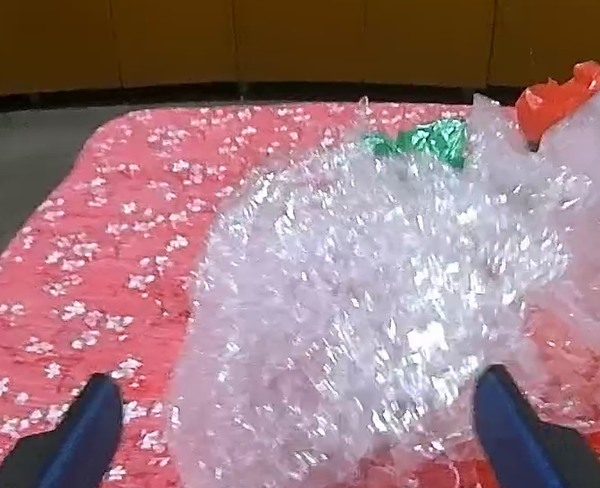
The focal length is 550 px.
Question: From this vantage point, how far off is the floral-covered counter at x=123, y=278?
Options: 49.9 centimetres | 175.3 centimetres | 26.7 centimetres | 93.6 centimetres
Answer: 26.7 centimetres

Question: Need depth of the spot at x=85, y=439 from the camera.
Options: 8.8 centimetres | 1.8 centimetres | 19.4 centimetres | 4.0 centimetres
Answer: 8.8 centimetres

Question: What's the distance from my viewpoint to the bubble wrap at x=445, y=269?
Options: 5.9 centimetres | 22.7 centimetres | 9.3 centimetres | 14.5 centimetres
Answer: 14.5 centimetres

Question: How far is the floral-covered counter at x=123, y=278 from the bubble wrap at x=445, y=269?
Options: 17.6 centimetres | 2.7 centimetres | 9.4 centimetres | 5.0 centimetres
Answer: 17.6 centimetres

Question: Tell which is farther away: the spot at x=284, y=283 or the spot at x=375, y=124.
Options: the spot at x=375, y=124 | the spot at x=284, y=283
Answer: the spot at x=375, y=124

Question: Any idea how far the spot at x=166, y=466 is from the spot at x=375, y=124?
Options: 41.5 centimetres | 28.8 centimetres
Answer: 28.8 centimetres

